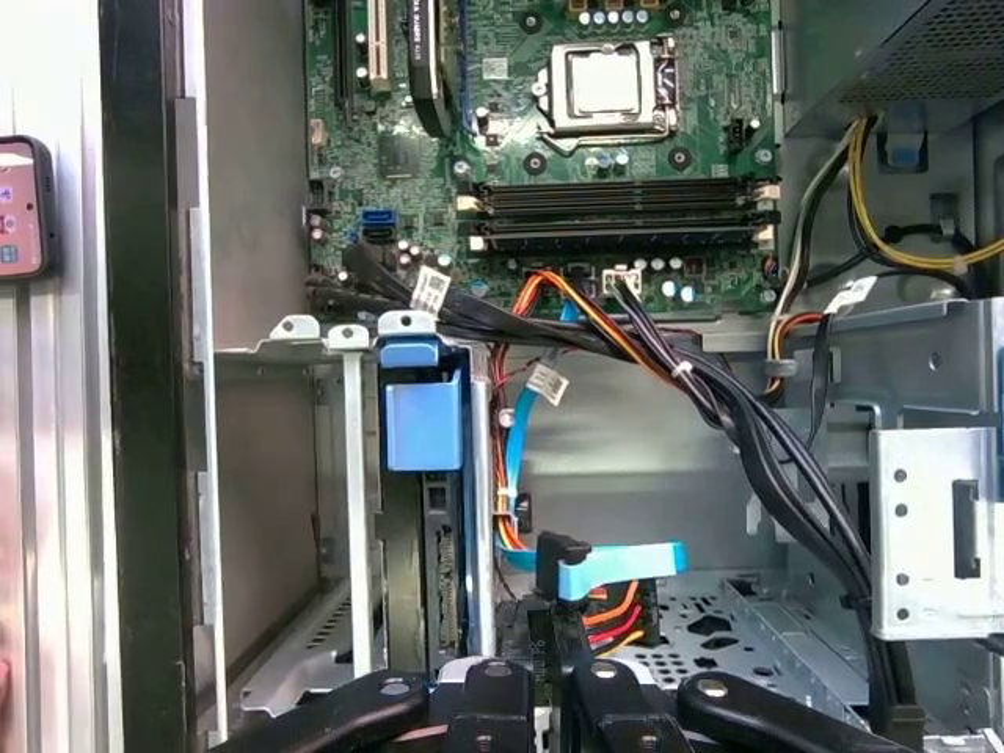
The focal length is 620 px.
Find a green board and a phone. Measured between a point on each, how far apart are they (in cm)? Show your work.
Green board: pixel (374, 157), depth: about 32.9 cm
Phone: pixel (29, 242), depth: about 34.1 cm
Difference in the image plane: about 19.9 cm
Depth difference = 34.1 - 32.9 = 1.2 cm
Distance = sqrt(difference in the image plane^2 + depth difference^2) = sqrt(19.9^2 + 1.2^2) = 19.9 cm
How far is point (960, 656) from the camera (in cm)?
19.3
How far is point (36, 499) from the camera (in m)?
0.356
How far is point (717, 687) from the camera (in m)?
0.106
